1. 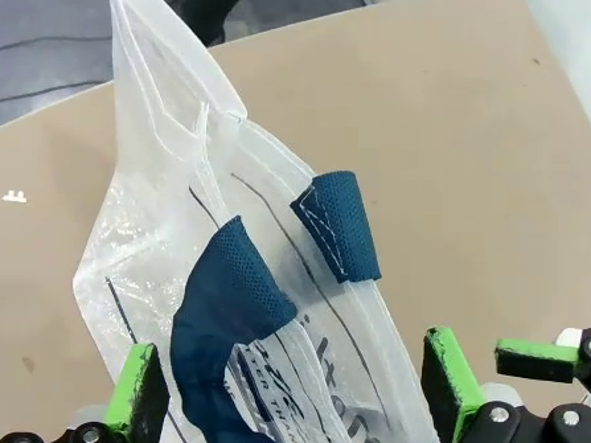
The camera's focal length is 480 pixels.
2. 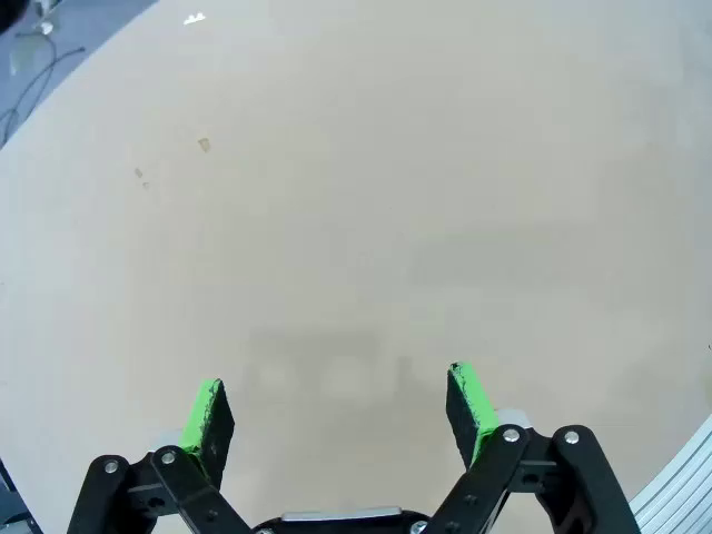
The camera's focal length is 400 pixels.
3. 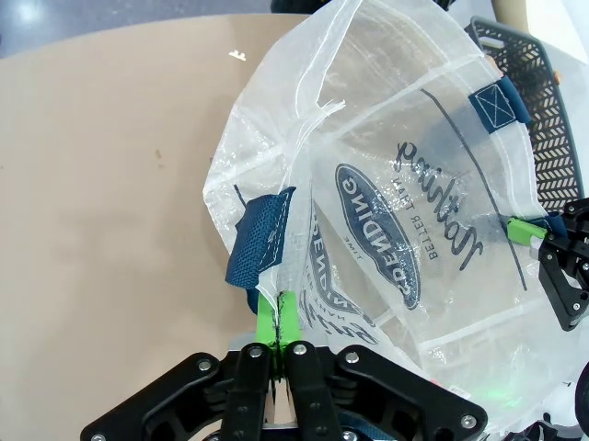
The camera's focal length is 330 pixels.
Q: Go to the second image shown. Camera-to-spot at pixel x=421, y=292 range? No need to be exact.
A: Around 10in.
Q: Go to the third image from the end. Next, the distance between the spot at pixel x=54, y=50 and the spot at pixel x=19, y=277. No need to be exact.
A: approx 47in
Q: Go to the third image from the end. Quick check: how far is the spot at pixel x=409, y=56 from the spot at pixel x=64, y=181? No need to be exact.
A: Looks like 16in.
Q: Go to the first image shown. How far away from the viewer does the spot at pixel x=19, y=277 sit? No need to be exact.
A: That's 13in.
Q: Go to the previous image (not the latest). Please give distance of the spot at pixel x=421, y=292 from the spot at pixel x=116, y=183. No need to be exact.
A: Straight line: 10in.
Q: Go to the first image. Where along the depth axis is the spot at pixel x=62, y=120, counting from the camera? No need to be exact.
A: Roughly 15in.
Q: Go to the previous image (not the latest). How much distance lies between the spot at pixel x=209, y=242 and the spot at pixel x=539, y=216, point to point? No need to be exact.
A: About 9in.
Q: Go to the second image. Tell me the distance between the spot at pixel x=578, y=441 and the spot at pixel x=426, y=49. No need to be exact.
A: Around 11in, point to point.
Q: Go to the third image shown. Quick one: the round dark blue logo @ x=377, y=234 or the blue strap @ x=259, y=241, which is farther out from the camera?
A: The round dark blue logo lies farther out.
